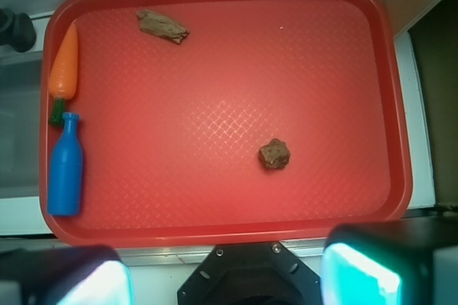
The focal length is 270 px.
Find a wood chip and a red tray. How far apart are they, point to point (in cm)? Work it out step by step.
Wood chip: pixel (154, 23), depth ~ 30.6 cm
Red tray: pixel (286, 59), depth ~ 31.1 cm
Gap in the image plane ~ 16.2 cm
Depth gap = 31.1 - 30.6 = 0.5 cm
Straight-line distance = sqrt(gap in the image plane**2 + depth gap**2) = sqrt(16.2**2 + 0.5**2) = 16.2 cm
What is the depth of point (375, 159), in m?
0.30
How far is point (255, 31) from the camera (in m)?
0.31
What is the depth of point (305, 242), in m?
0.29
